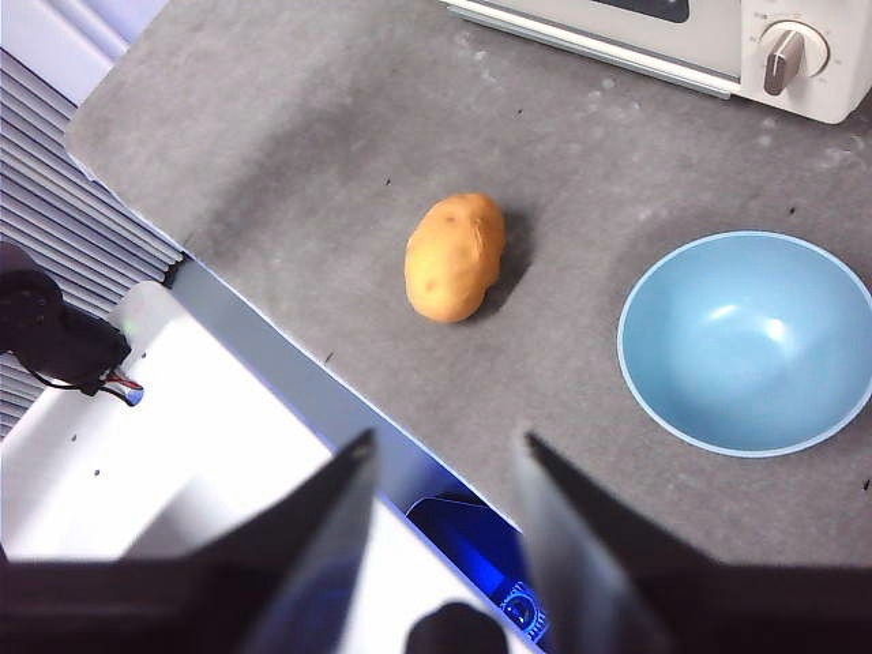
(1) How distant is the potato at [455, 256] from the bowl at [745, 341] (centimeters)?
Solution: My estimate is 18.2 centimeters.
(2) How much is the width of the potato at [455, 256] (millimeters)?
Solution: Looks like 66 millimeters.
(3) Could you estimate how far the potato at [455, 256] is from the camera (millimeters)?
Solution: Depth: 400 millimeters.
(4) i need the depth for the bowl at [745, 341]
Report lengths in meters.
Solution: Close to 0.361 meters.
